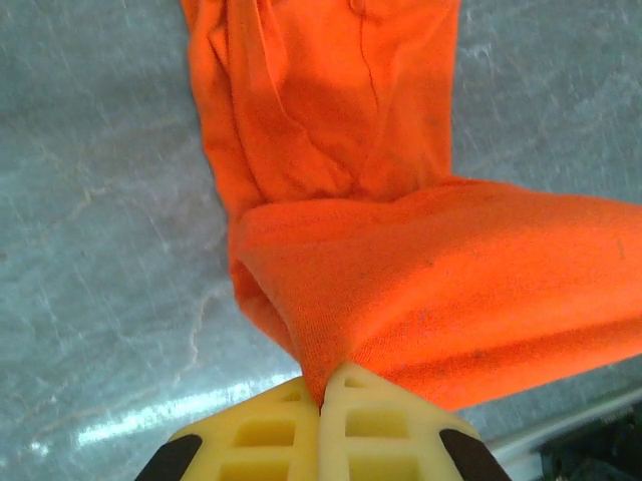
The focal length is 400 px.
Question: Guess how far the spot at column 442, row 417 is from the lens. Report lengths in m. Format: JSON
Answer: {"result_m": 0.066}

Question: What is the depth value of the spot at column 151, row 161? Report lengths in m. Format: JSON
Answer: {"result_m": 0.243}

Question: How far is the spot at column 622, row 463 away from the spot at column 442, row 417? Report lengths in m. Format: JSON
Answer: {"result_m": 0.432}

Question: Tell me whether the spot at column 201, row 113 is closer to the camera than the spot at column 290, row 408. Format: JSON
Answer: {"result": false}

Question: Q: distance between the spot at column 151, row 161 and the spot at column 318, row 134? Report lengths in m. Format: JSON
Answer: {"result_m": 0.107}

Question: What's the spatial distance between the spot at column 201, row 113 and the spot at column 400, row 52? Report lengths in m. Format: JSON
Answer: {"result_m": 0.146}

